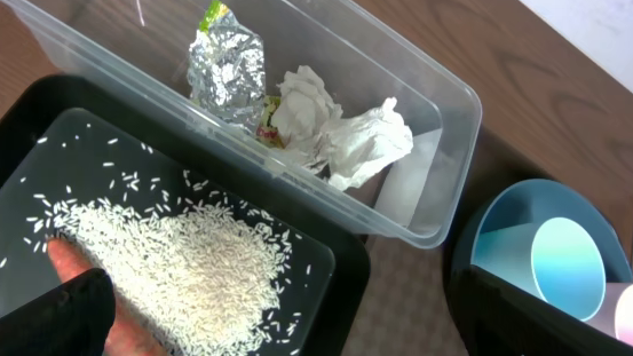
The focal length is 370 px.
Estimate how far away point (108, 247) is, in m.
0.260
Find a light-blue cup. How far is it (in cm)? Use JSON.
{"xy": [543, 255], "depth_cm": 31.4}
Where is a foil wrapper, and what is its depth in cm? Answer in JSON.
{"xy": [227, 47], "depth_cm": 28.4}
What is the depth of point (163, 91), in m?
0.202
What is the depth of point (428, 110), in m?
0.307
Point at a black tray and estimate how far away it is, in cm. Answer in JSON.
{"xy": [60, 102], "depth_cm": 26.4}
